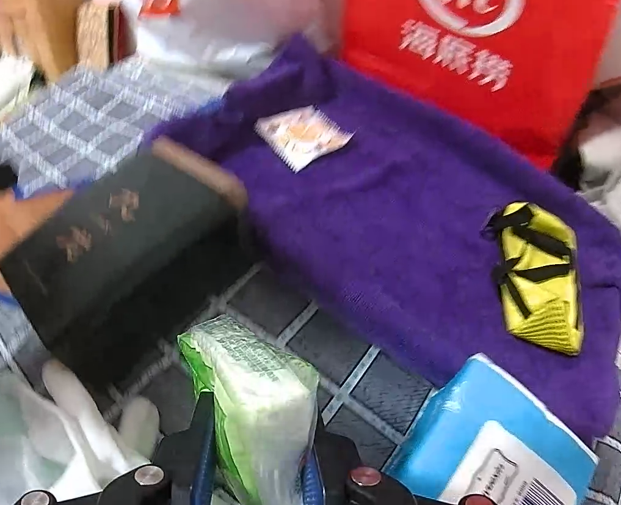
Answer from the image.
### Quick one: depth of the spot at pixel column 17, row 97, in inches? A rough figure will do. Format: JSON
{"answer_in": 31}

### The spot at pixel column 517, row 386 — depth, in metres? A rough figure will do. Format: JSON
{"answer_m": 0.13}

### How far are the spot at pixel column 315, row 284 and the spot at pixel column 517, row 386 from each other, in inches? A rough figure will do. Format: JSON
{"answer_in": 4}

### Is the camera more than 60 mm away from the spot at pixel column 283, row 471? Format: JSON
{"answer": true}

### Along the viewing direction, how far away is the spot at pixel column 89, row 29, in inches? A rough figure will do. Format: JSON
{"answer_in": 24}

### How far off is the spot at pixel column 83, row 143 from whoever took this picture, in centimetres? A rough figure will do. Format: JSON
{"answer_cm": 30}

